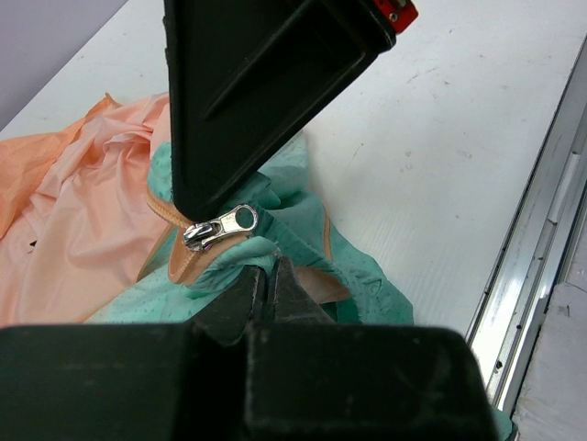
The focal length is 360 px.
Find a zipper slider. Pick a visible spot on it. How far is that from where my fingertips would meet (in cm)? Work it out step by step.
Where the fingertips would meet: pixel (273, 264), depth ≈ 14.9 cm
Zipper slider: pixel (200, 236), depth ≈ 13.6 cm
Ahead = object depth - fingertip depth = 13.6 - 14.9 = -1.3 cm
Right of the fingertips ≈ -2.7 cm
Down from the fingertips ≈ -1.2 cm
Straight-line distance = sqrt(ahead^2 + right^2 + down^2) = sqrt((-1.3)^2 + (-2.7)^2 + (-1.2)^2) = 3.2 cm
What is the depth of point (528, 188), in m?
0.314
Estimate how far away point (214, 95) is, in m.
0.111
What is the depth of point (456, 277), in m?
0.295
